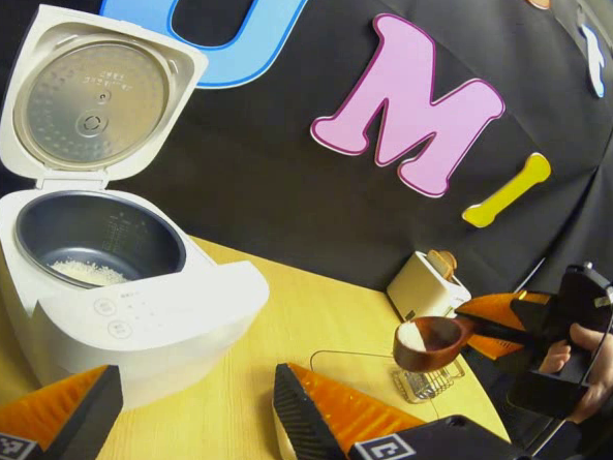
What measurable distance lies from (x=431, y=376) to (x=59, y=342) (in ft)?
2.099

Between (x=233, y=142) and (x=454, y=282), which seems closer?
(x=233, y=142)

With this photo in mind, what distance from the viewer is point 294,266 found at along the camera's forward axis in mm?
801

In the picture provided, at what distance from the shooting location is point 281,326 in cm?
59.7

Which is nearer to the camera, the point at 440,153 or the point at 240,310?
the point at 240,310

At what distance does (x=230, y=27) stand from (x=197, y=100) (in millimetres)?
147

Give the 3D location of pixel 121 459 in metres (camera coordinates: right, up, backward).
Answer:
(-0.159, -0.273, -0.222)

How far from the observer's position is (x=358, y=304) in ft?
2.712

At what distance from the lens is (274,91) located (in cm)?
49.4

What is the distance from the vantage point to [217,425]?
33.3cm

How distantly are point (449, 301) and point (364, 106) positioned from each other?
562 mm

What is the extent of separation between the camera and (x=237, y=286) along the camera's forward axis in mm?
313

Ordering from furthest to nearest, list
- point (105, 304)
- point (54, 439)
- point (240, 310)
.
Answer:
point (240, 310)
point (105, 304)
point (54, 439)

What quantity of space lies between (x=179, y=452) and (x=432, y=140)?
70.3cm

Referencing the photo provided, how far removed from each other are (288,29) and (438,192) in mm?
498

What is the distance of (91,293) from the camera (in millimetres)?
199

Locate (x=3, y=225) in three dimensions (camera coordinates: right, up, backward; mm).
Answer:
(-306, 4, -235)

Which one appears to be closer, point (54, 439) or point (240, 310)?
point (54, 439)

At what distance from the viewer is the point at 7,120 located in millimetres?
227

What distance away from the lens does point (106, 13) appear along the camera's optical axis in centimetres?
32.4

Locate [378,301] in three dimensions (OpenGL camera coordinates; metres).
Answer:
(0.214, -0.223, -0.910)

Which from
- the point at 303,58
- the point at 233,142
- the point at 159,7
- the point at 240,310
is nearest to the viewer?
the point at 240,310

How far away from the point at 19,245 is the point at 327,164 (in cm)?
52.2
